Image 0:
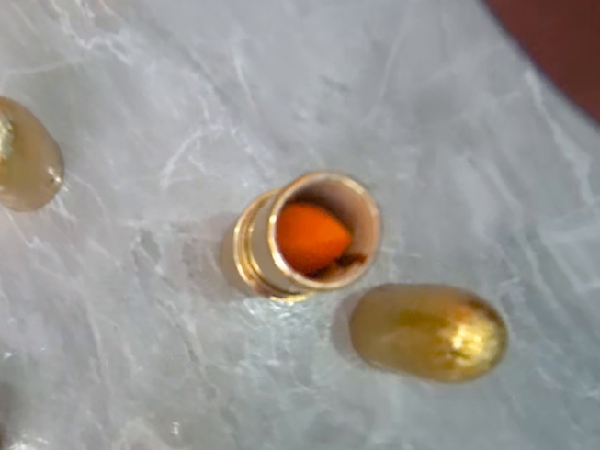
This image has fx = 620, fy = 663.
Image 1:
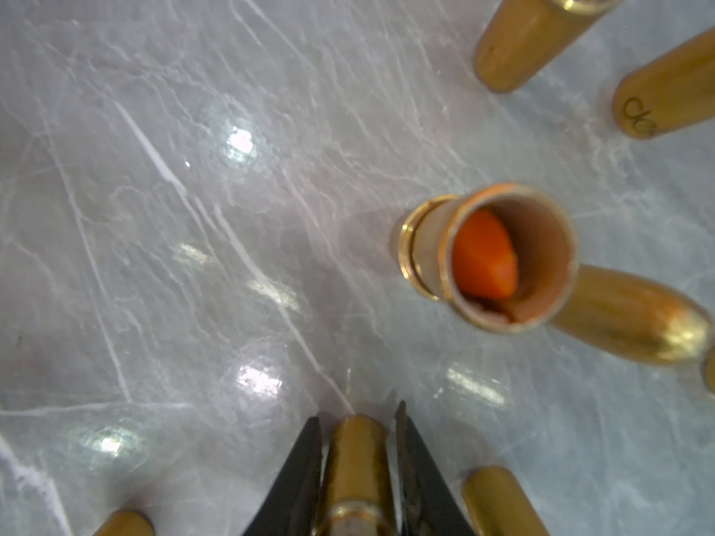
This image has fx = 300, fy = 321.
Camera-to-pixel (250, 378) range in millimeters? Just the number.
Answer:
98
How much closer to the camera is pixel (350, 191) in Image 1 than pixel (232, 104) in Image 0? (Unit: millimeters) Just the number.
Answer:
62
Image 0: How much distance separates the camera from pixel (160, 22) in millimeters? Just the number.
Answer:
151
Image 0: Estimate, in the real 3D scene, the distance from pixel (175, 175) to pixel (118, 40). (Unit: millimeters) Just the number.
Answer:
33
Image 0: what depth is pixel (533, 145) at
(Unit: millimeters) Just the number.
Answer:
168
